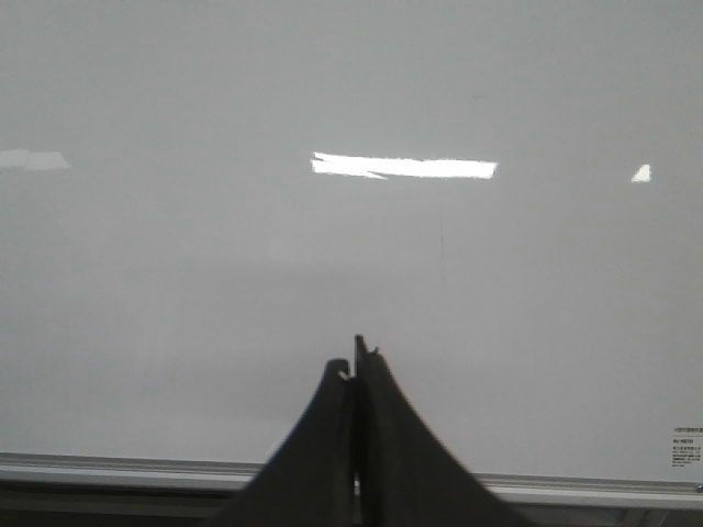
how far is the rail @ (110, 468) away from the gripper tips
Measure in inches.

about 12.7 in

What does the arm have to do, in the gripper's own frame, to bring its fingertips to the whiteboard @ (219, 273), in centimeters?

left 9.2 cm, down 7.3 cm, forward 24.0 cm

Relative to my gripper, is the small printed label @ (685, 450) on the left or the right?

right

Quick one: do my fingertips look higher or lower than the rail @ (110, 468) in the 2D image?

higher

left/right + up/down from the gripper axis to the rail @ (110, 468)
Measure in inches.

left 6.5 in, down 7.7 in

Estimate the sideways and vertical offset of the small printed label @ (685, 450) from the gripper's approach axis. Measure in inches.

right 9.1 in, down 7.6 in

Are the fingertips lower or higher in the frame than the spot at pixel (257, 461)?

higher

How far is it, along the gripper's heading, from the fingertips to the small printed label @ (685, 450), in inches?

about 8.2 in

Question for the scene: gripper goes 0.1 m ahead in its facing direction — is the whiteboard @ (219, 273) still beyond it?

yep

